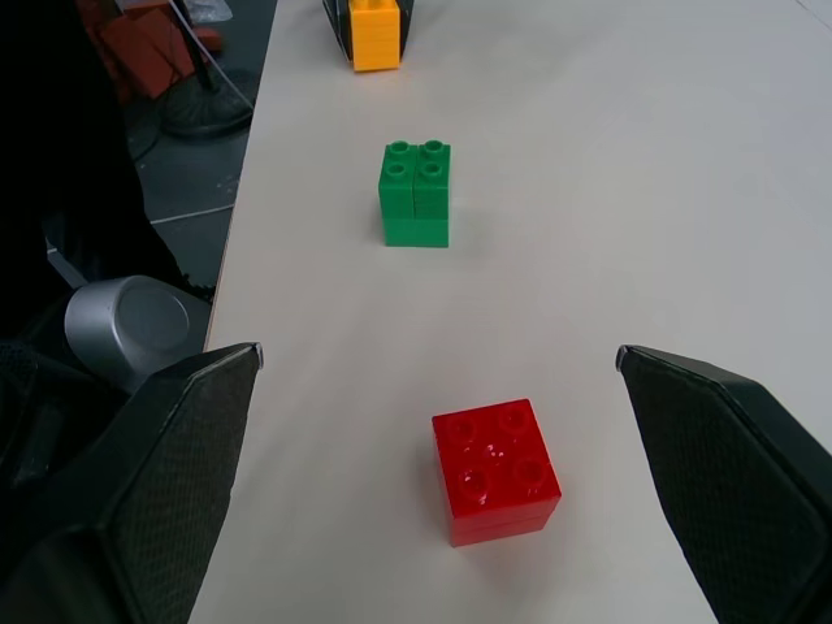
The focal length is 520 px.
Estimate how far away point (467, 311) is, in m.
0.225
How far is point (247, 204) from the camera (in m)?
0.276
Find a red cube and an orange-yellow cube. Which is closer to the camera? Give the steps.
Red cube: pixel (501, 488), depth ≈ 14.3 cm
Orange-yellow cube: pixel (373, 51), depth ≈ 34.0 cm
Depths: 14.3 < 34.0
Answer: red cube
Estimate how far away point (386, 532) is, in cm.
17.2
